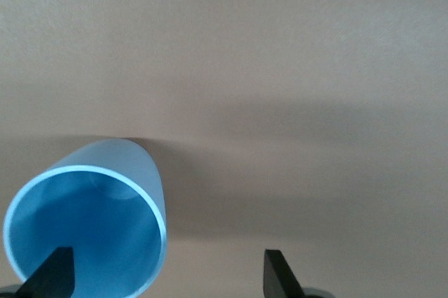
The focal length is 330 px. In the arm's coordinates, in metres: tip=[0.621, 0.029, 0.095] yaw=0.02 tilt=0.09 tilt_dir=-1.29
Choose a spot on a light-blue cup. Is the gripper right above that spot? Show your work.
Light-blue cup: at (96, 203)
Where the gripper would land: (175, 186)
Error right in the image ~ -0.060 m
Error up in the image ~ -0.008 m
Image right, in the arm's axes = (cos(yaw), sin(yaw)) = (cos(0.02), sin(0.02)) = (1.000, 0.020)
Image up, in the arm's axes = (-sin(yaw), cos(yaw)) = (-0.020, 1.000)
Move = error right * image right + error up * image up = -0.060 * (1.000, 0.020) + (-0.008) * (-0.020, 1.000) = (-0.060, -0.009) m
Goal = tip + move = (0.621, 0.029) + (-0.060, -0.009) = (0.561, 0.020) m
Length of the move = sqrt((-0.060)**2 + (-0.009)**2) = 0.061 m
Lined up (within 0.02 m)? 0.061 >= 0.02, so no
